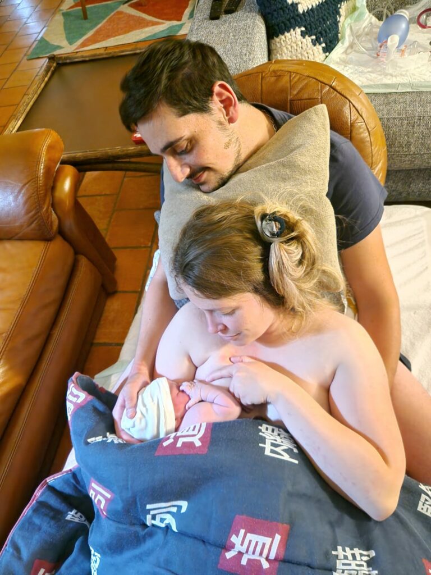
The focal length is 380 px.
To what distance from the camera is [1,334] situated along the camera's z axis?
1.25 m

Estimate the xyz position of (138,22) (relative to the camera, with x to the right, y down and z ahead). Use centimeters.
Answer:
(-73, -252, 363)

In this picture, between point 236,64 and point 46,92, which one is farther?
point 46,92

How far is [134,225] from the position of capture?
232 centimetres

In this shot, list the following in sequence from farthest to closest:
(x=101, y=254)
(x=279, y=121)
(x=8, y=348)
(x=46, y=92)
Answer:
(x=46, y=92) → (x=101, y=254) → (x=8, y=348) → (x=279, y=121)

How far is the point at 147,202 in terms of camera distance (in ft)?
7.95

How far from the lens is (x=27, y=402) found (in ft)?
4.21

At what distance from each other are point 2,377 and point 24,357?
0.32 feet

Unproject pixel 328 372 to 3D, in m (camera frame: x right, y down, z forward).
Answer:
(0.23, 0.17, 0.78)

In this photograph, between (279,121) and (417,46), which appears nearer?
(279,121)

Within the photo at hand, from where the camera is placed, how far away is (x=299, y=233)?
0.72m

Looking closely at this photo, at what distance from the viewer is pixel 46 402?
135cm

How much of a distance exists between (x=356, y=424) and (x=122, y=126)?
77.3 inches

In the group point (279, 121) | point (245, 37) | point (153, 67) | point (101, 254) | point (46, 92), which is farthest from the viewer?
point (46, 92)

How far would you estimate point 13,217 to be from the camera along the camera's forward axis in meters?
1.41

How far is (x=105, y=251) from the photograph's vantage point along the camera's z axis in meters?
1.90

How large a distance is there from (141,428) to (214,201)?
528mm

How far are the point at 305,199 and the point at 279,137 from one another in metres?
0.20

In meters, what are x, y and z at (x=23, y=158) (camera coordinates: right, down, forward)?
(-0.70, -0.47, 1.40)

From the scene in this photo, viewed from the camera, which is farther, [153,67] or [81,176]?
[81,176]

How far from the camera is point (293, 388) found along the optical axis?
757 mm

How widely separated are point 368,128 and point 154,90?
604mm

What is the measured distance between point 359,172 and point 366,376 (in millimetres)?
484
